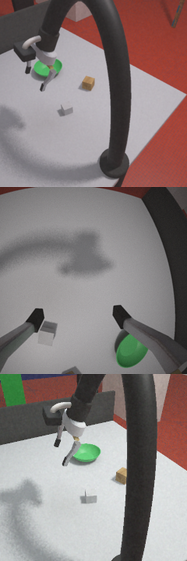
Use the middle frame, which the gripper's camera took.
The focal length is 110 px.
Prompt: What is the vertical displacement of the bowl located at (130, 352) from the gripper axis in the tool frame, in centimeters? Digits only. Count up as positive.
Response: -21.9

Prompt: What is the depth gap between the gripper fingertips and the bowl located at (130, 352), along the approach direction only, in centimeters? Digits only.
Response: 11.0

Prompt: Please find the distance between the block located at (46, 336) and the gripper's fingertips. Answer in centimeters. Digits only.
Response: 15.2

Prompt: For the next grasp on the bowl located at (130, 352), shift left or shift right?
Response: right

